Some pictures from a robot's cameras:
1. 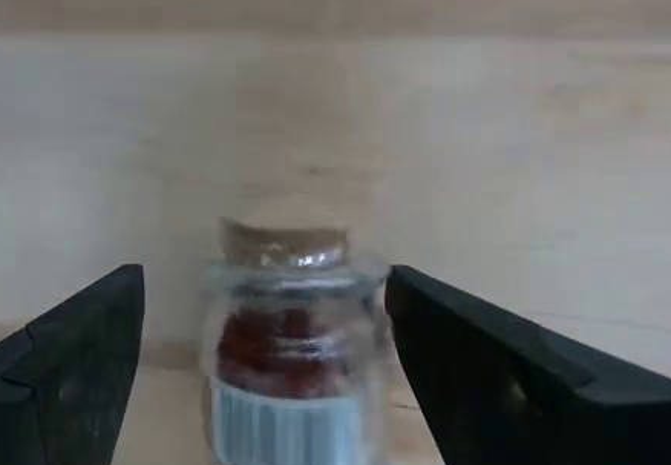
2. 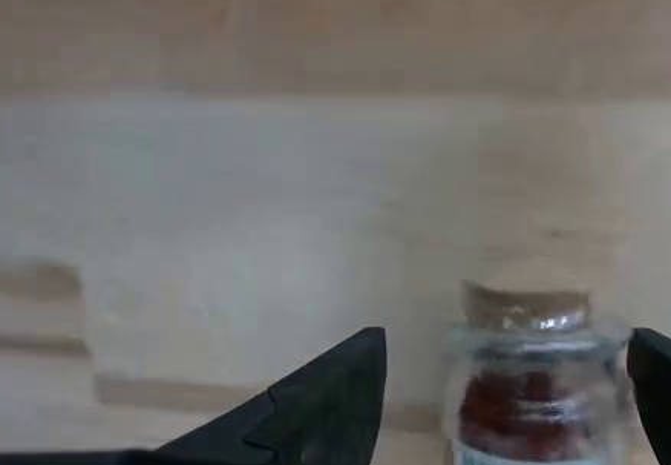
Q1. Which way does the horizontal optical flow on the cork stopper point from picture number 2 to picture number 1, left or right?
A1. left

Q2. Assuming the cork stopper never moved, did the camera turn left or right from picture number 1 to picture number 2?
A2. left

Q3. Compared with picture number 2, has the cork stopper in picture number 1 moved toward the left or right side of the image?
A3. left

